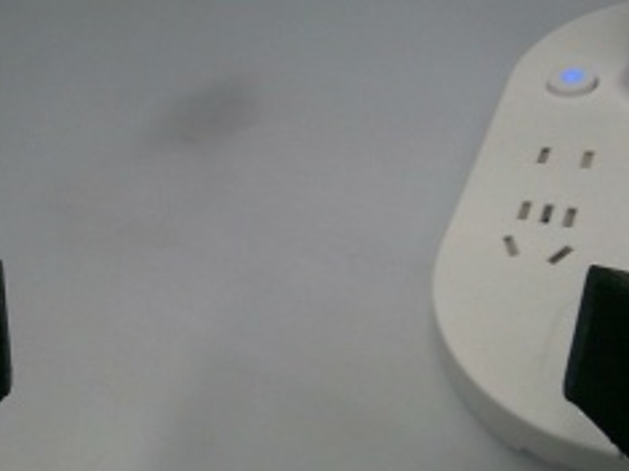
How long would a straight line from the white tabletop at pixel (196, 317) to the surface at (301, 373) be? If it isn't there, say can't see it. Roughly 55 mm in a straight line.
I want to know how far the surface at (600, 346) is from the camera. Roughly 93 mm.
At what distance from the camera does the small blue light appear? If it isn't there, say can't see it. It's roughly 224 mm from the lens.
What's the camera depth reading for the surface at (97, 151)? Somewhere near 336 mm.
